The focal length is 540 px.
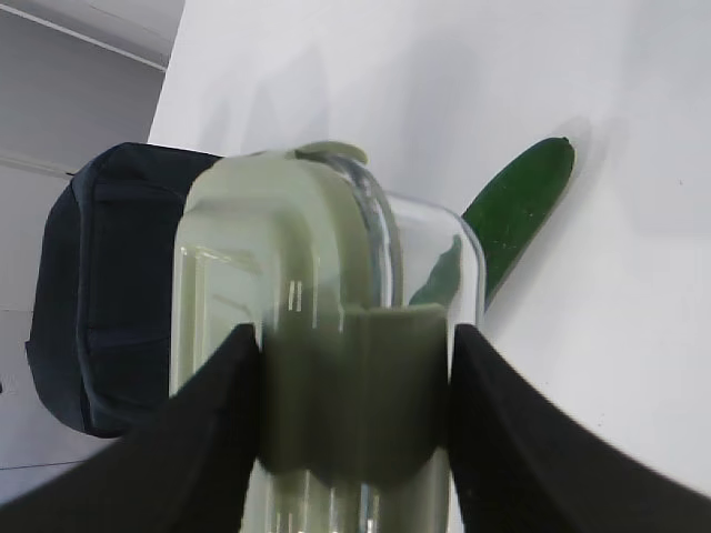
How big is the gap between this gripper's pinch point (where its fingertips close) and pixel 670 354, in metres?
0.23

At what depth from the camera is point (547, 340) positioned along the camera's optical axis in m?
0.33

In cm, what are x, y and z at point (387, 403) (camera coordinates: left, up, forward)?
(-0.5, -2.8, 9.5)

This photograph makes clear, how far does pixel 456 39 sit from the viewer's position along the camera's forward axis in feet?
1.42

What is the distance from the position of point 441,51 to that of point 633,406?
0.968ft

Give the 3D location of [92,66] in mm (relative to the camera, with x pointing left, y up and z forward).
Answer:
(600, 407, 1244)

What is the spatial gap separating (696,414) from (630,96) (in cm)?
17.9

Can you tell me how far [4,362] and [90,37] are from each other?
79.3 centimetres

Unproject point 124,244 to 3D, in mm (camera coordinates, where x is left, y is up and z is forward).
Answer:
(162, 1, 381)

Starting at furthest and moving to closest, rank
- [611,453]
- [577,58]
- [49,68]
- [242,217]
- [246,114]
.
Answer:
1. [49,68]
2. [246,114]
3. [577,58]
4. [242,217]
5. [611,453]

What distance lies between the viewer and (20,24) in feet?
3.72

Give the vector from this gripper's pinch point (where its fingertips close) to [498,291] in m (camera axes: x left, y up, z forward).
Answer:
(-0.093, -0.005, 0.238)

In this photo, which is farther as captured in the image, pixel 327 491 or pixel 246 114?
pixel 246 114

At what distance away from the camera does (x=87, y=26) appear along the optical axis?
115.4 cm

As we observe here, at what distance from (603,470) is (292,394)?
54 millimetres

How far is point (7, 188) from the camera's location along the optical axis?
1.19m

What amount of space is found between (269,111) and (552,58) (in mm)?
344

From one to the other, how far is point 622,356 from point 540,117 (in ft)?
0.53

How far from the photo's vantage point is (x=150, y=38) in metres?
1.18

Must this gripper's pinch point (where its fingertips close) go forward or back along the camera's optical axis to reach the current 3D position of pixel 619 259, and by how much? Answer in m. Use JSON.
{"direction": "forward", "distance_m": 0.189}

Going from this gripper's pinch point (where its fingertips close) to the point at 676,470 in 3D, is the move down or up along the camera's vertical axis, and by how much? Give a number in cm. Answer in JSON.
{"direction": "down", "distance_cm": 8.6}

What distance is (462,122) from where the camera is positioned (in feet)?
1.35

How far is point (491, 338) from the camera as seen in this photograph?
36.0 centimetres

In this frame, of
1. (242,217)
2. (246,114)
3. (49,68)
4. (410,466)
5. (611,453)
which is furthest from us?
(49,68)

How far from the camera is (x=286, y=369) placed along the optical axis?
10.2 cm

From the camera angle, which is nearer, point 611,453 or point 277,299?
point 611,453

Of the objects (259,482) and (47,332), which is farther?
(47,332)
